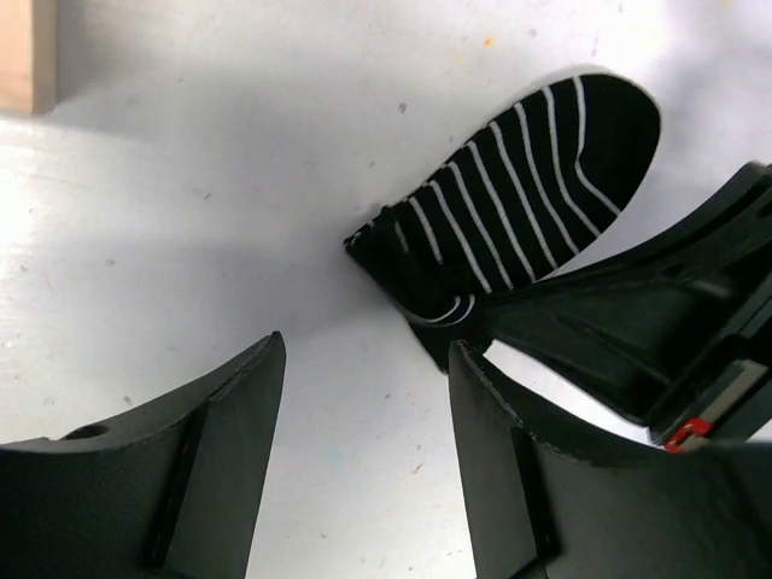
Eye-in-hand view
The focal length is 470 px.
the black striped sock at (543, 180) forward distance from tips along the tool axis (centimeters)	8.9
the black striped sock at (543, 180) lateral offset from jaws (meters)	0.074 right
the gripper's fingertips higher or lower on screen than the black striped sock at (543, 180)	lower
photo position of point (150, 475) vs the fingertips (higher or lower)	lower
